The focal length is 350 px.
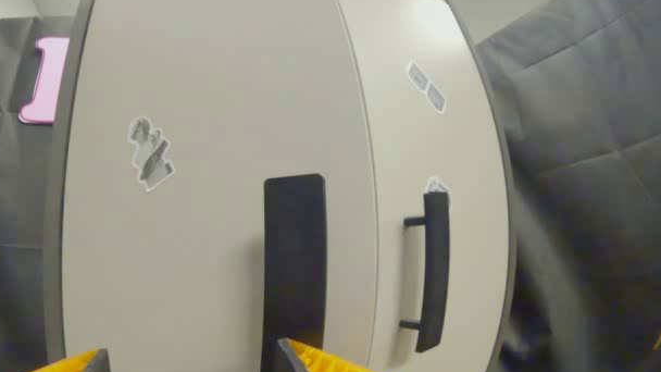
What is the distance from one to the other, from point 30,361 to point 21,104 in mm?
789

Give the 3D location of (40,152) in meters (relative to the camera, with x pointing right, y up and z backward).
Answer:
(-0.695, 0.093, -0.626)

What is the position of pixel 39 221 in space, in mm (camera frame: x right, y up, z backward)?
(-650, -104, -585)

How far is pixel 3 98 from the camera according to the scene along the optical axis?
0.60 m

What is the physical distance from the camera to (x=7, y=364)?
448mm

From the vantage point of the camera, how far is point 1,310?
0.48 metres

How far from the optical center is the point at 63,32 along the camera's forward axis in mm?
757

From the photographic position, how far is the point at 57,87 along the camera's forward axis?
68.7 centimetres

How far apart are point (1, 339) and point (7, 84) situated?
0.81m

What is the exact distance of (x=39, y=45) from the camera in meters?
0.69

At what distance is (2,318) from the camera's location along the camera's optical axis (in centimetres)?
47.4

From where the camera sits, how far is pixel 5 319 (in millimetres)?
478

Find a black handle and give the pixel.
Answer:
(296, 279)
